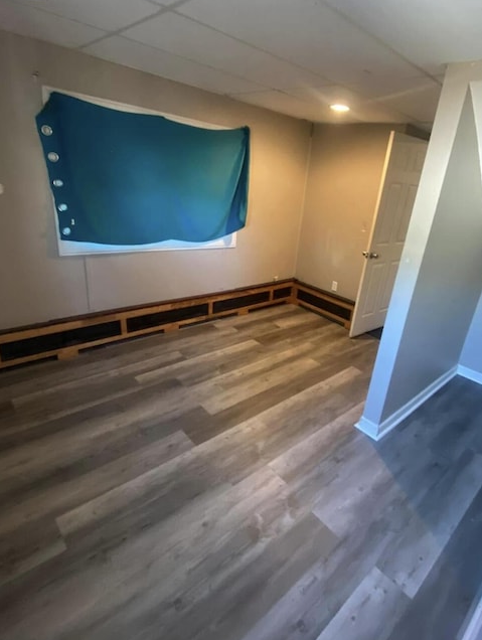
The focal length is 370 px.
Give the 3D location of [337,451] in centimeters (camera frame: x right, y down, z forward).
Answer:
(59, 79, 223)

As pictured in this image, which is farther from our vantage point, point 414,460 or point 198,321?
point 198,321

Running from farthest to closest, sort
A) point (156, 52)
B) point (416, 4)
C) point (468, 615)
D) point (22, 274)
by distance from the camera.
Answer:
point (22, 274)
point (156, 52)
point (468, 615)
point (416, 4)

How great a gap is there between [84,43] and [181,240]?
4.95 feet

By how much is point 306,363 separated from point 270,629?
6.46 feet

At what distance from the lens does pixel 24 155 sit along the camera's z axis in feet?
8.08

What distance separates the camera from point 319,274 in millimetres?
4250

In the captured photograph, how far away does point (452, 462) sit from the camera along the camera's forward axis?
218 cm

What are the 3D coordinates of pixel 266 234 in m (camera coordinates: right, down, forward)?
(0.29, -0.94, 4.03)

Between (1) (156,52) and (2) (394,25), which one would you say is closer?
(2) (394,25)

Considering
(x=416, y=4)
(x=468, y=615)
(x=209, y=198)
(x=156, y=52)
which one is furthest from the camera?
(x=209, y=198)

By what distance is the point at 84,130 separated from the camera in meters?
2.59

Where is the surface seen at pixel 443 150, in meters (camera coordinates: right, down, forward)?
(1.01, -0.85, 1.74)

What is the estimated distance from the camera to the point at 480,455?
2250 mm

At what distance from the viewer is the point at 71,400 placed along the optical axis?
254cm

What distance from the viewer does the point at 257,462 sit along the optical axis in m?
2.12

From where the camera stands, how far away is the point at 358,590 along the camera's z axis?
5.05 feet

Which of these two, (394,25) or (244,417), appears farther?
(244,417)

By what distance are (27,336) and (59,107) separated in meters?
1.57

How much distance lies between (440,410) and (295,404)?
3.62 feet

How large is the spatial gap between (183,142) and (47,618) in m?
3.00

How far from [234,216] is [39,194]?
1663 millimetres

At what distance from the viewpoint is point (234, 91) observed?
2821 millimetres
